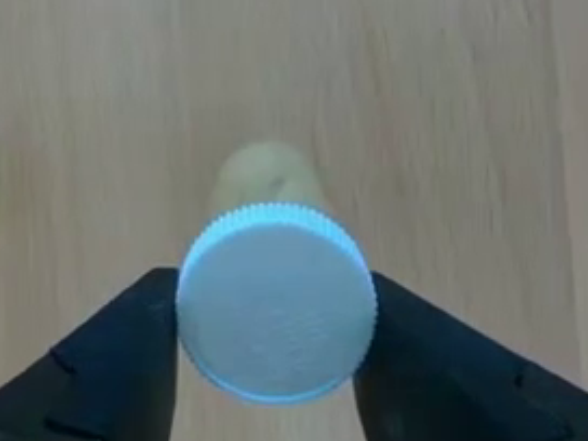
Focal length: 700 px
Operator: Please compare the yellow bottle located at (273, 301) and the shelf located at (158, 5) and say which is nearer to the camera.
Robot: The yellow bottle.
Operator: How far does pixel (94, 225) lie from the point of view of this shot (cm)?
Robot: 16.9cm.
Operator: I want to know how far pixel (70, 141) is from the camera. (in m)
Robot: 0.166m.
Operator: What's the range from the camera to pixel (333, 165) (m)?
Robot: 0.159m.
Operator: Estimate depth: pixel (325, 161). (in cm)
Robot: 15.9cm.
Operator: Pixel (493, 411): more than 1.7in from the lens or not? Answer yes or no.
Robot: Yes.
